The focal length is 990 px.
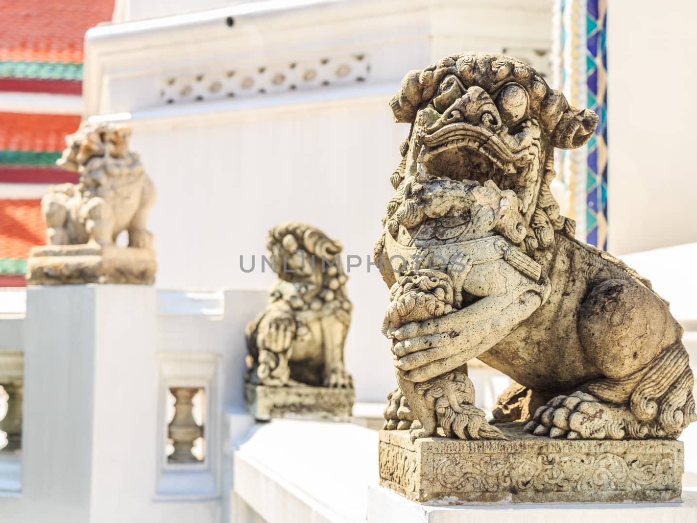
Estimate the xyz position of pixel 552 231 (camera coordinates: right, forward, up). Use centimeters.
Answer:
(58, 279, 9)

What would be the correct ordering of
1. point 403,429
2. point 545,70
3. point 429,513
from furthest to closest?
point 545,70
point 403,429
point 429,513

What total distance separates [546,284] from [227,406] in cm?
374

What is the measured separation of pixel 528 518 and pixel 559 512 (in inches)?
3.5

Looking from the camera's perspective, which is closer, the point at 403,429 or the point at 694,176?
the point at 403,429

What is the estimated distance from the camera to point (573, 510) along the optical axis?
2.41 m

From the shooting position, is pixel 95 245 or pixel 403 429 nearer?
pixel 403 429

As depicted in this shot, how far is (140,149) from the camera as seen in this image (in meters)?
9.06

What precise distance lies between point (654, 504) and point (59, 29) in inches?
460

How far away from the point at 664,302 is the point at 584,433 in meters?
0.48

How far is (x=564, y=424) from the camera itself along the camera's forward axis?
8.47 ft

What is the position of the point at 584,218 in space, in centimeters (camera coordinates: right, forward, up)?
(138, 578, 25)

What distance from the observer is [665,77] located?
17.9 ft

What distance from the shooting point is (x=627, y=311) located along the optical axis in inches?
105

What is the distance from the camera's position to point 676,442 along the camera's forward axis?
2.65 meters

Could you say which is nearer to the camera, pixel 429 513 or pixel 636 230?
pixel 429 513

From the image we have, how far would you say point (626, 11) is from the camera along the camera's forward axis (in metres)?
5.55

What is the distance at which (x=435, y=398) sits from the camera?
8.34 feet

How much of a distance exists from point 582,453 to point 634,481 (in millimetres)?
172

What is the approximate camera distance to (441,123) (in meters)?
2.67

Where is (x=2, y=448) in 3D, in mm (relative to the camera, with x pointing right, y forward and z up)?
(-2172, 6196, -1173)

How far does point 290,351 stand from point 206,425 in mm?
916

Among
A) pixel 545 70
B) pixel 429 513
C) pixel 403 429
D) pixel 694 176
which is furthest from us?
pixel 545 70
